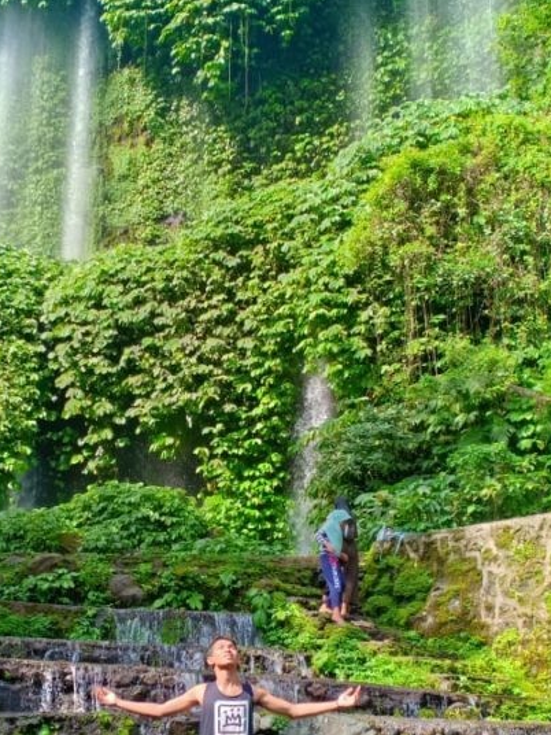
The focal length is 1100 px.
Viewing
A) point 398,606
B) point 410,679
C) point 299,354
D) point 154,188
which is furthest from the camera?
point 154,188

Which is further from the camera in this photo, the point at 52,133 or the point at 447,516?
the point at 52,133

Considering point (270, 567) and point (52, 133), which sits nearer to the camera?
point (270, 567)

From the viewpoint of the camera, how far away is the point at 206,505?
63.9ft

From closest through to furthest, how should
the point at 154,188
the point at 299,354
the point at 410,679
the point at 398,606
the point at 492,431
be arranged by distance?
the point at 410,679 < the point at 398,606 < the point at 492,431 < the point at 299,354 < the point at 154,188

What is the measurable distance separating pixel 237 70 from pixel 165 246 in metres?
5.88

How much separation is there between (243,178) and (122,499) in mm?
10661

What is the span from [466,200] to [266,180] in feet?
24.8

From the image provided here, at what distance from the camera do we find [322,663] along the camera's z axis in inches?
428

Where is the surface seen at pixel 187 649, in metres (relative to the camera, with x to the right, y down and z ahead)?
(-0.86, 2.74, 10.48)

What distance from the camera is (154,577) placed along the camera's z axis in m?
13.0

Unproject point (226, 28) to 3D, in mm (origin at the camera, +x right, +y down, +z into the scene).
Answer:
(-1152, -7766, 25892)

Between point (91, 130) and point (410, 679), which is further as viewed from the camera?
point (91, 130)

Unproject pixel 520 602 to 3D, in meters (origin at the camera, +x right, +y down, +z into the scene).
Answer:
(2.56, 2.47, 11.58)

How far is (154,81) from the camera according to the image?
2757 centimetres

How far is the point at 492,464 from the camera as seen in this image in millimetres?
14651

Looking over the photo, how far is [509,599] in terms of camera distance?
11.7 meters

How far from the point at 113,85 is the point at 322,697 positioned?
2205 centimetres

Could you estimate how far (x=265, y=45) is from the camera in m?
26.3

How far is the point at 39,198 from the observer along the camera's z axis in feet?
91.3

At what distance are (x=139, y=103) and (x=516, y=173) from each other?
12.4 metres

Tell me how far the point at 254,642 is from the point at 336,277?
28.4ft

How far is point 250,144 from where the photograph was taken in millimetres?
25649
